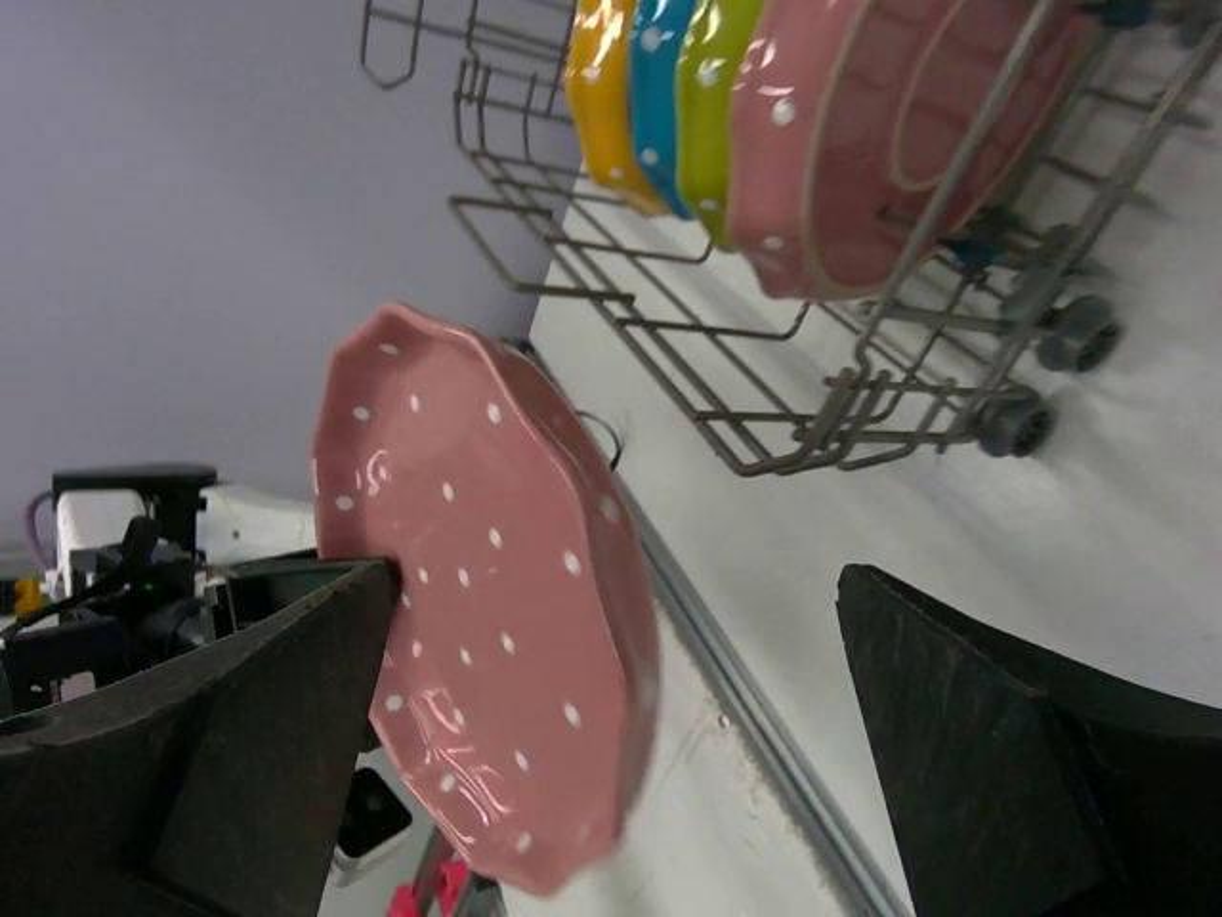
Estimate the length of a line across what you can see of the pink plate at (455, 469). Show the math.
Actual size ≈ 18.1 cm
Edges: (404, 305), (578, 867)
Apparent size = √((578 − 404)² + (867 − 305)²) = 588 px
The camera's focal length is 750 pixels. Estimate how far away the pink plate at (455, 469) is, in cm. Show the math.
Distance from the camera = focal length × actual size ÷ apparent size = 750 × 18.1 ÷ 588 = 23.1 cm
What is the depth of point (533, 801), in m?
0.246
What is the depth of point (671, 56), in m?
0.282
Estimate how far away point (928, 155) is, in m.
0.272
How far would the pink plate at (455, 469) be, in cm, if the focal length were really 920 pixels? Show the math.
Distance from the camera = focal length × actual size ÷ apparent size = 920 × 18.1 ÷ 588 = 28.3 cm
